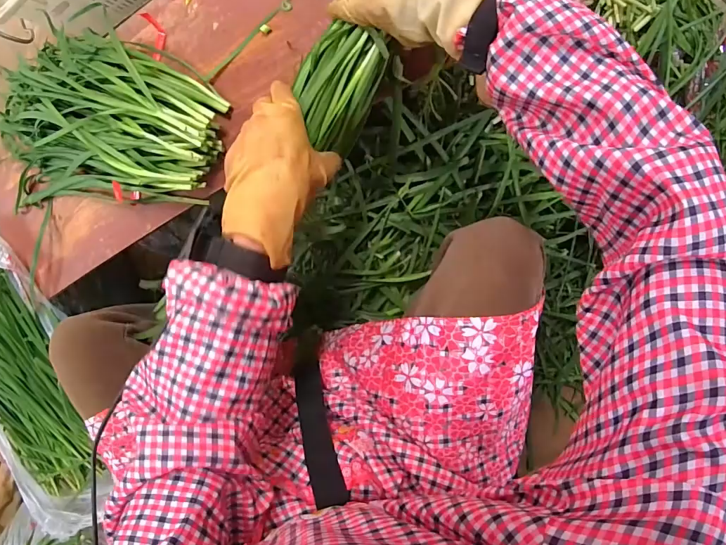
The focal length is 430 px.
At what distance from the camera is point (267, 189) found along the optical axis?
31.9 centimetres

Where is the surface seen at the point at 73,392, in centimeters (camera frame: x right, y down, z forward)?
(-32.4, 14.8, 40.2)

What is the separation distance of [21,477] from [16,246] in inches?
17.46

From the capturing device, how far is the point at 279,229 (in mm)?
312

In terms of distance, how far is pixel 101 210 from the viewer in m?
0.477

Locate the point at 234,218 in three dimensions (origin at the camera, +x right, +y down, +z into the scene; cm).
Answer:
(-10.0, -4.2, 32.4)

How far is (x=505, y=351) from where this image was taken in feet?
1.172

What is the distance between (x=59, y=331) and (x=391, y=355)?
0.375m

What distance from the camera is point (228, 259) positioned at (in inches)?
12.61

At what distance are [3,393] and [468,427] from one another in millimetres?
808

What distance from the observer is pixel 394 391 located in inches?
15.55

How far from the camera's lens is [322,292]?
61.6 centimetres

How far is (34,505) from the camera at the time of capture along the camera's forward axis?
0.514 metres

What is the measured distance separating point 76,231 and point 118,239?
0.241 ft

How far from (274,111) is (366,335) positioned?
25.1cm

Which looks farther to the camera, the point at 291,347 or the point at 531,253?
the point at 291,347

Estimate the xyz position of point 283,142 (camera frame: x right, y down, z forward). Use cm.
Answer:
(-6.3, -10.5, 33.4)

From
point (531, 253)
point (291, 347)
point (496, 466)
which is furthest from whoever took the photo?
point (291, 347)

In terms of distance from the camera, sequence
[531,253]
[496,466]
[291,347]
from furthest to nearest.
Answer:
1. [291,347]
2. [496,466]
3. [531,253]

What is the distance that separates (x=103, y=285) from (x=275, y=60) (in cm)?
56.7

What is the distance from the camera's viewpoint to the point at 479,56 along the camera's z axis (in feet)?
0.903
